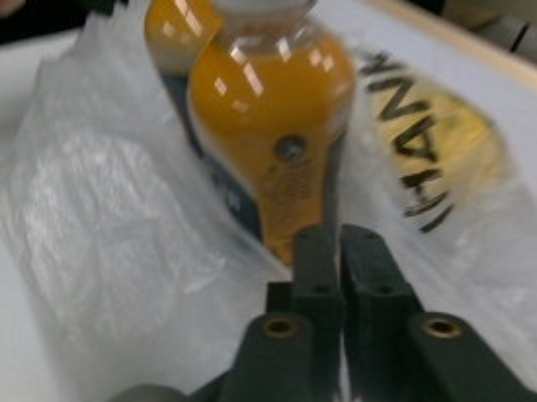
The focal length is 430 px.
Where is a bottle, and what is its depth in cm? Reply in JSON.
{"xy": [272, 75], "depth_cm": 13.0}
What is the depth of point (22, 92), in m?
0.406
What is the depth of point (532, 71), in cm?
40.1
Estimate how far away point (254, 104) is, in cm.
13.0
